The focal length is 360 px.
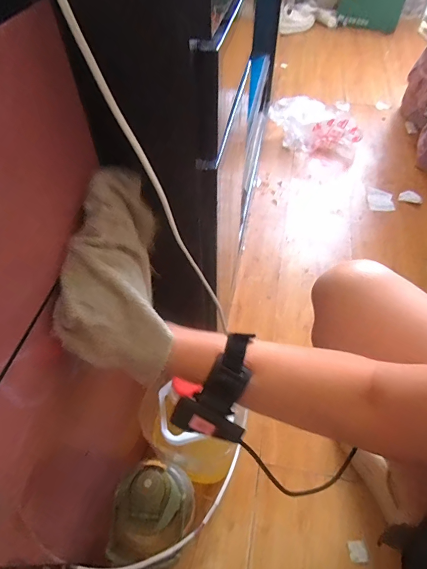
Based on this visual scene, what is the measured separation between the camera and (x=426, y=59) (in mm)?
1248

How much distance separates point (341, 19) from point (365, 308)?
2.057 m

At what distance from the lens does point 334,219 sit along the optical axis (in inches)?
43.45

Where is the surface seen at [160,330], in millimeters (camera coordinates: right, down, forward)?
(-48, 43, 328)

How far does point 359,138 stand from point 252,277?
2.332 feet

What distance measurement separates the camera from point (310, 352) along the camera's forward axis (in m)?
0.350

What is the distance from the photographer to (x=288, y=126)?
127.1 cm

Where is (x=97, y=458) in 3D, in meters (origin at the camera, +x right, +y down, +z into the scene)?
(-0.191, 0.288, 0.590)

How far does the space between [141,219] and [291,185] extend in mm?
912

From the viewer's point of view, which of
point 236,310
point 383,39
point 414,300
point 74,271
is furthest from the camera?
point 383,39

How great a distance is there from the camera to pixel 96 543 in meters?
0.543

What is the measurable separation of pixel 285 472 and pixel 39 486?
1.456 ft

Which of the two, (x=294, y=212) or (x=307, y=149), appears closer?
(x=294, y=212)

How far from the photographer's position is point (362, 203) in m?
1.146

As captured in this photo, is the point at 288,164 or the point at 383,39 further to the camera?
the point at 383,39

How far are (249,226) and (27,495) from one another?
32.93 inches

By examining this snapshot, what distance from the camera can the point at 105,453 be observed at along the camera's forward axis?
1.961 feet

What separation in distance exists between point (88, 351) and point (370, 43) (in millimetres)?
2166

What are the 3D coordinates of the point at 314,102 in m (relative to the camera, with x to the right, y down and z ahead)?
(0.346, -0.624, 1.219)

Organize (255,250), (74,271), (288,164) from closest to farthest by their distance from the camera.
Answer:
1. (74,271)
2. (255,250)
3. (288,164)

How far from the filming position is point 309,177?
1.231 metres

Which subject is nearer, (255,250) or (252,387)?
(252,387)

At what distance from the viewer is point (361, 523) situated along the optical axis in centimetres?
63.8
